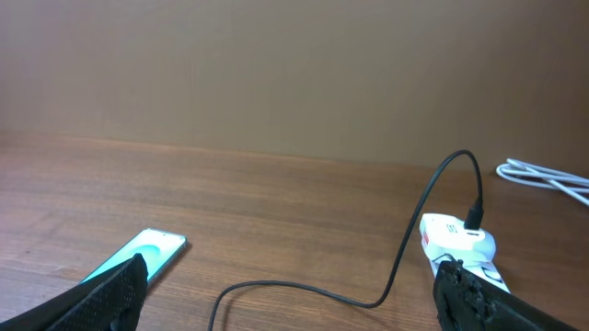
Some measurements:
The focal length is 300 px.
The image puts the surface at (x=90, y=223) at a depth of 41 cm.
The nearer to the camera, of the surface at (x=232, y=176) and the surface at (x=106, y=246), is the surface at (x=106, y=246).
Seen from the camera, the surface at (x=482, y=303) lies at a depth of 7 cm.
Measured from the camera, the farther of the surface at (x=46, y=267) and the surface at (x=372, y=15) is the surface at (x=372, y=15).
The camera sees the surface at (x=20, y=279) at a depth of 32 cm.
